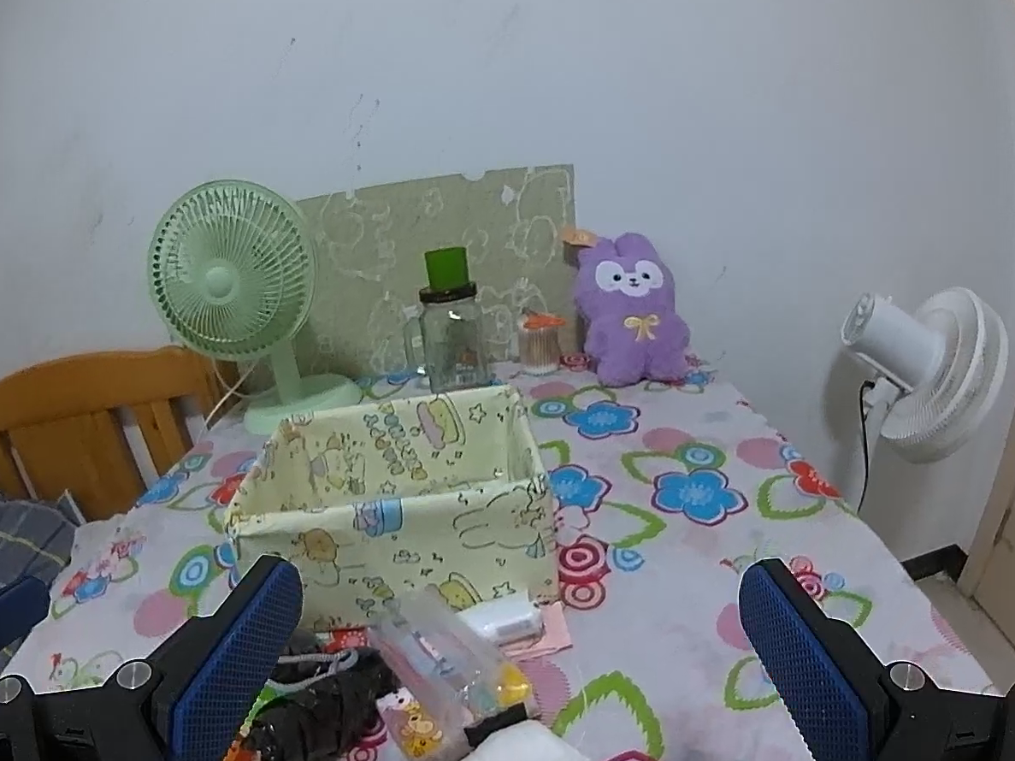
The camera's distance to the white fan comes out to 587 millimeters.
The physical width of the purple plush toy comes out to 116 millimeters.
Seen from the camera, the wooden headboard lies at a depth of 735 millimeters.
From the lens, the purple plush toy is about 644 millimeters away.
